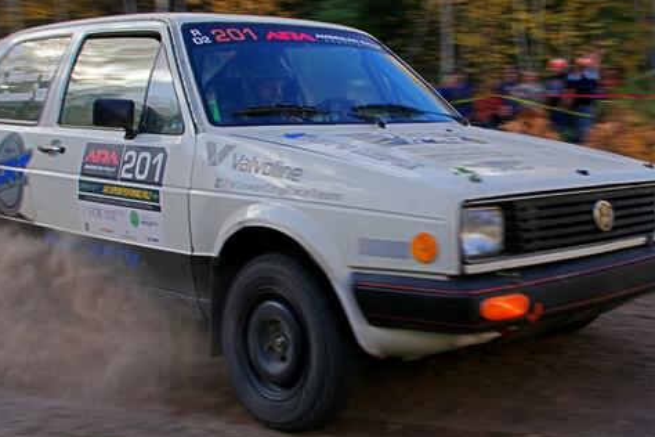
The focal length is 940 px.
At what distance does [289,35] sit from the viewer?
200 inches

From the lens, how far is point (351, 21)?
19925 millimetres

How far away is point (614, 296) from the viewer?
3939mm

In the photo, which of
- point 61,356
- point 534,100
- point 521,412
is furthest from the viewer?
point 534,100

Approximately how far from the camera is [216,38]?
15.8ft

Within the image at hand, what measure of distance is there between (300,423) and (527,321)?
3.67 ft

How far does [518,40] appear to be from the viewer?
18.3 meters

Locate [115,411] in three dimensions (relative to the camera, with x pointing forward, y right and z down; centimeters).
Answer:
(465, -103, 94)

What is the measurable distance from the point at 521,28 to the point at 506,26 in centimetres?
44

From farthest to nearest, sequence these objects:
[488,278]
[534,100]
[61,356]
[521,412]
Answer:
1. [534,100]
2. [61,356]
3. [521,412]
4. [488,278]

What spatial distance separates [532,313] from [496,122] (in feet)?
35.8

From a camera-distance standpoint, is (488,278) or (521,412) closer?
(488,278)

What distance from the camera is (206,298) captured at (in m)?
4.48

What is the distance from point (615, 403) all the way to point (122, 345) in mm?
2573

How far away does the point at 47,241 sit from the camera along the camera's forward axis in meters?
5.42

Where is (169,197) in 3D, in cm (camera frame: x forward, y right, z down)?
(458, -76, -10)

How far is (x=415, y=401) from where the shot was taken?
183 inches

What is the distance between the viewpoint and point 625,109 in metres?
14.1

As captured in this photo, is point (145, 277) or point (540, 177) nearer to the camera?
point (540, 177)

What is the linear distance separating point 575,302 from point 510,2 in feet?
50.6

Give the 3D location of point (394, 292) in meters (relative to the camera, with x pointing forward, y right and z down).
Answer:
(3.64, 0.26, 0.29)

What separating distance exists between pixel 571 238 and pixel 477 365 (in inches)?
52.7

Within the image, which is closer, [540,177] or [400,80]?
[540,177]
